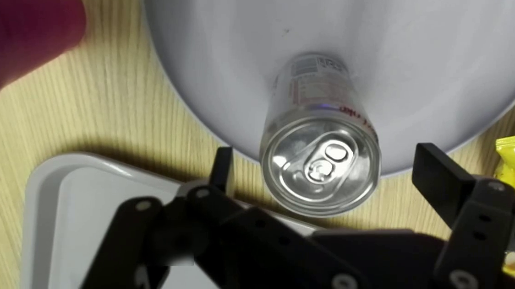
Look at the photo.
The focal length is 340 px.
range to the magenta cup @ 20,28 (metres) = 0.16
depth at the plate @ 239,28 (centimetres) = 23
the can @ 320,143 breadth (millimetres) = 52
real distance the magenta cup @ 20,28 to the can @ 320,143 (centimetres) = 15
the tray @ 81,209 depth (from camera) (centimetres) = 29
